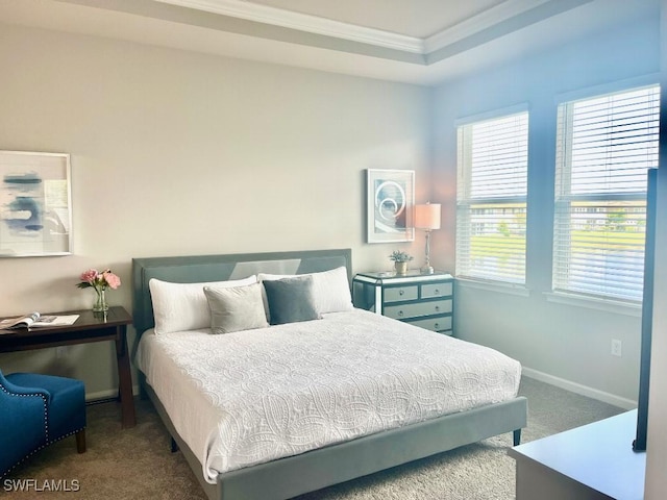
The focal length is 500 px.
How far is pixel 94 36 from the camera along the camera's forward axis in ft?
12.3

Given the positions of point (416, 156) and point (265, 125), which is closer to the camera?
point (265, 125)

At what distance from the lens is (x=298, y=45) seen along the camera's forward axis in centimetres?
396

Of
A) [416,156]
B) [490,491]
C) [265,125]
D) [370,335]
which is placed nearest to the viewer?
[490,491]

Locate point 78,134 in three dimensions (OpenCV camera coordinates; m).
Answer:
(-1.88, -0.85, 3.73)

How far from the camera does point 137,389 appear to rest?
13.1 ft

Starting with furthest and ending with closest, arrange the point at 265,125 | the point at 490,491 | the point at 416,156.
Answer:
the point at 416,156
the point at 265,125
the point at 490,491

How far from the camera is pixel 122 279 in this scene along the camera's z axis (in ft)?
12.9

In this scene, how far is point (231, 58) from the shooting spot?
4246 mm

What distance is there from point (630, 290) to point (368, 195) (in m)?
2.40

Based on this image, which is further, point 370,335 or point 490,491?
point 370,335

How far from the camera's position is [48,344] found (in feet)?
10.5

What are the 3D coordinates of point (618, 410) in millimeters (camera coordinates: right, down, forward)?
(2029, 1146, 3594)

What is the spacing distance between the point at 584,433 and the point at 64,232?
356 cm

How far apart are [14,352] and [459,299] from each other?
383 centimetres

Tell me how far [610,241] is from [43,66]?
14.0ft

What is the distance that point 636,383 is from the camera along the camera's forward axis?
3.56m

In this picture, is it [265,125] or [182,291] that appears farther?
[265,125]

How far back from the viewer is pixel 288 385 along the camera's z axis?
2502mm

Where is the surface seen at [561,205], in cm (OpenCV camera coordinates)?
(182, -35, 403)

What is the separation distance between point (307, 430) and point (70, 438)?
1850 millimetres

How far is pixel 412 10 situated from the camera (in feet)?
12.5

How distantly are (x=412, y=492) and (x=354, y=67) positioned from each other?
352 cm
